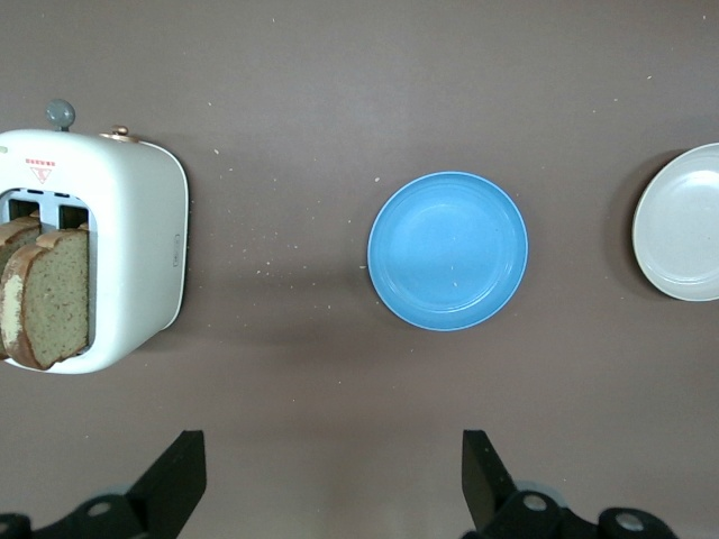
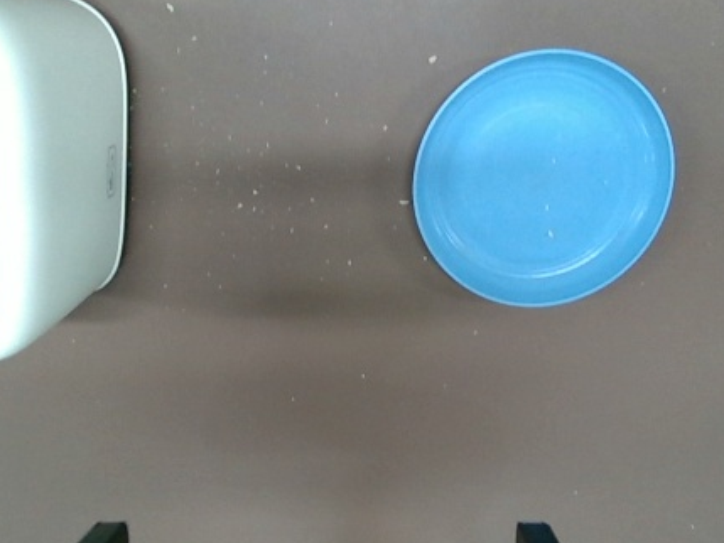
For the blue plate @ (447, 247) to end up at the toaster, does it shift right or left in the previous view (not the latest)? left
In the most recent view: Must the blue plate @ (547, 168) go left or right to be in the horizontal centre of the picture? left
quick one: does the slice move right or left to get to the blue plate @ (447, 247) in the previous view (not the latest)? right
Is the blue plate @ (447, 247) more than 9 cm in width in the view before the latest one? yes
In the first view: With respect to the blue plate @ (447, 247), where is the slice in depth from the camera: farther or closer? closer
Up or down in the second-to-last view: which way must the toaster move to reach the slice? down
